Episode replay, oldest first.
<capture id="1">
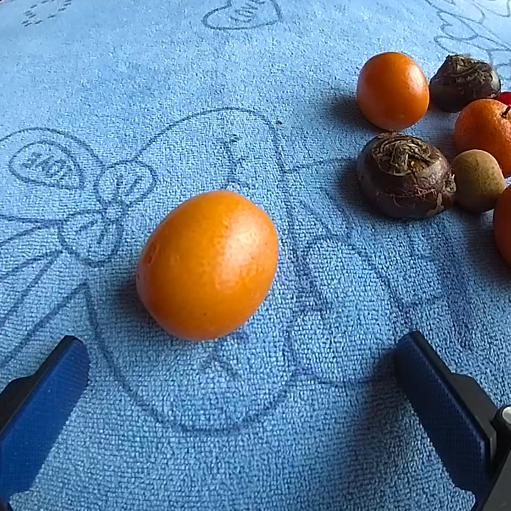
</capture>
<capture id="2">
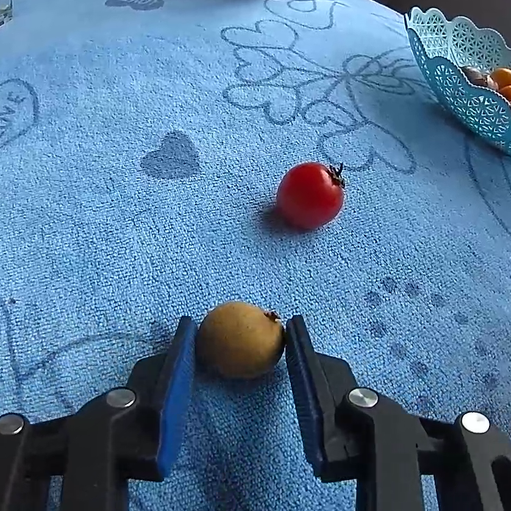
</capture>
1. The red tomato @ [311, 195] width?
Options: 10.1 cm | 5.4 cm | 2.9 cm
2.9 cm
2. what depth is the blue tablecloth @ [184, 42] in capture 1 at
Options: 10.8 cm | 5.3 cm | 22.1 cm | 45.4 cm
22.1 cm
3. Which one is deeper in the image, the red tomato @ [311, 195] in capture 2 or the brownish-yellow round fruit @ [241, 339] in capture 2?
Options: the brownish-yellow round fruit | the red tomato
the red tomato
